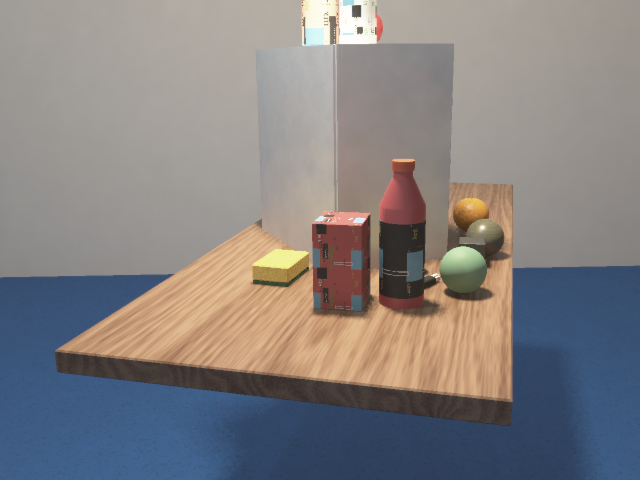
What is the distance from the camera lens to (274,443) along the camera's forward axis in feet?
6.590

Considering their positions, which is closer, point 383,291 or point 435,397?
point 435,397

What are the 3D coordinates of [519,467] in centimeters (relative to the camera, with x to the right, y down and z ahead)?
(54.7, 62.4, 187.3)

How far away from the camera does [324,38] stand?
3.986 ft

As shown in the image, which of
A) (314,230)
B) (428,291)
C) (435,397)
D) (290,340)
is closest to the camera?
(435,397)

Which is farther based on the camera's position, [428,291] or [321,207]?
[321,207]

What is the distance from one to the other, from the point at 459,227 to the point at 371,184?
330 millimetres

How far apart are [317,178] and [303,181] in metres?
0.059

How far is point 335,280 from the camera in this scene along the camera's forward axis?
35.97 inches

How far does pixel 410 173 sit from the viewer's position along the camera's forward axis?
35.31 inches

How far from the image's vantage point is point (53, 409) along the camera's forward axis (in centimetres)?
222.6

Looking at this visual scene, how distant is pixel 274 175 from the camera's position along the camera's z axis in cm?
127.7

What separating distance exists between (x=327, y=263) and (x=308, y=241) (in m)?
0.258

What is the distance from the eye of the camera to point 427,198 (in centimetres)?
111.7

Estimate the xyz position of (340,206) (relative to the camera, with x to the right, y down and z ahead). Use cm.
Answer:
(3.2, -5.2, 105.3)

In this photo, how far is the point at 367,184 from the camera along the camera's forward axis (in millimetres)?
1064

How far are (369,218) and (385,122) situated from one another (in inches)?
7.36
